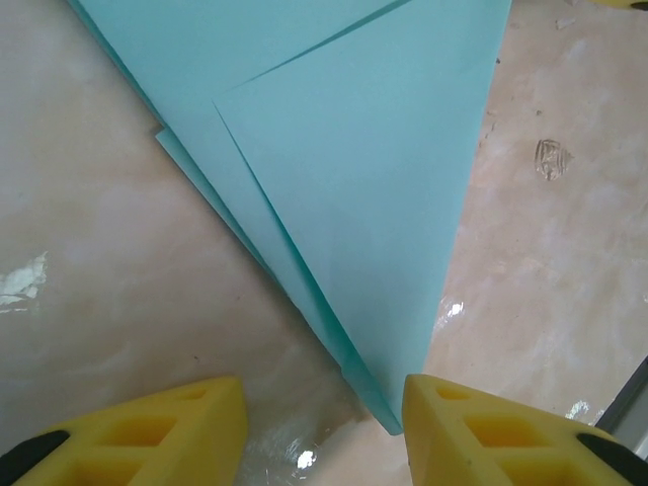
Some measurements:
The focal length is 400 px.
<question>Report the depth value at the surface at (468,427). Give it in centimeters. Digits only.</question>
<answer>6.6</answer>
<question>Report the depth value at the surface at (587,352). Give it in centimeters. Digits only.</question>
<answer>15.1</answer>
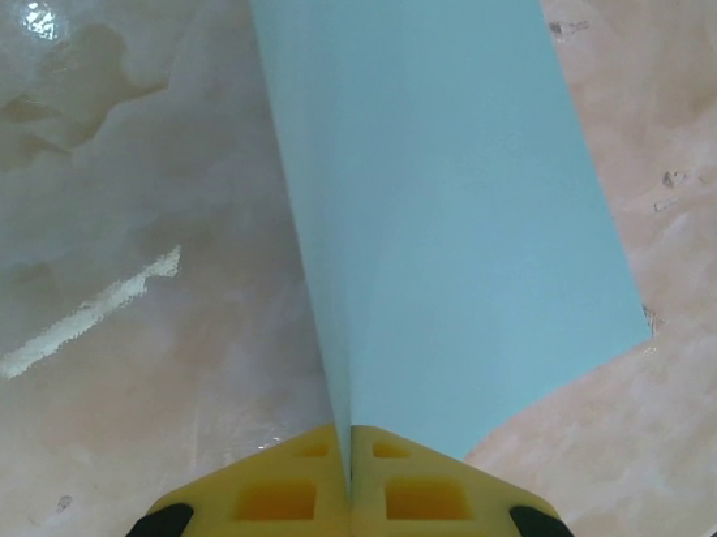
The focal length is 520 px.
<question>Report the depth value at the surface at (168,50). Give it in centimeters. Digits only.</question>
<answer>15.1</answer>
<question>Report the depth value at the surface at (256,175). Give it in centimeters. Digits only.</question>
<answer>16.1</answer>
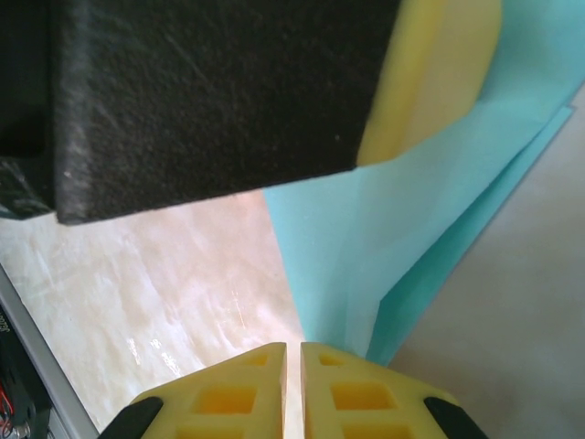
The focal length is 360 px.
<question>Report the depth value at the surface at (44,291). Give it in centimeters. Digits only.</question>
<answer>23.2</answer>
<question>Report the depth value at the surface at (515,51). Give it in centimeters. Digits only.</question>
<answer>6.4</answer>
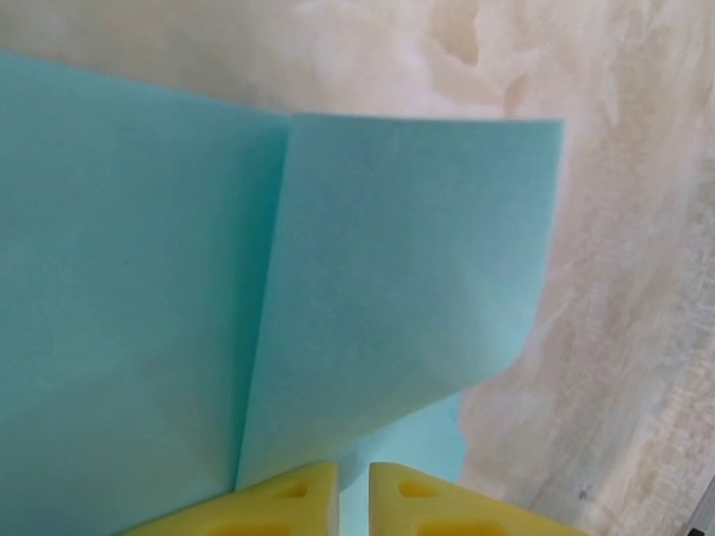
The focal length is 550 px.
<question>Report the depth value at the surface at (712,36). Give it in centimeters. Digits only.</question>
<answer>18.8</answer>
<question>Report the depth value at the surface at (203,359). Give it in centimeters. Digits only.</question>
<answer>7.0</answer>
